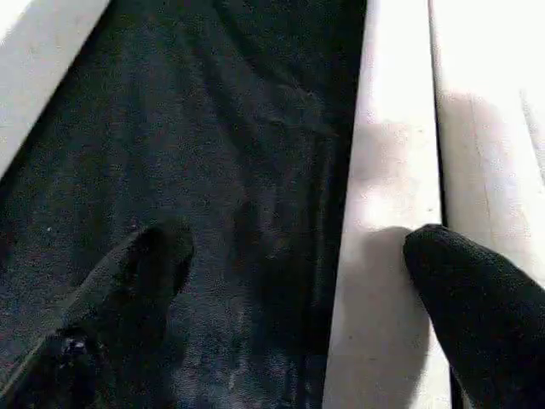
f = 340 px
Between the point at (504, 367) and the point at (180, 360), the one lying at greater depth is the point at (180, 360).
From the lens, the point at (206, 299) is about 14 centimetres away.
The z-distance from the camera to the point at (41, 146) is 16 centimetres.
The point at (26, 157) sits 16 centimetres from the camera.
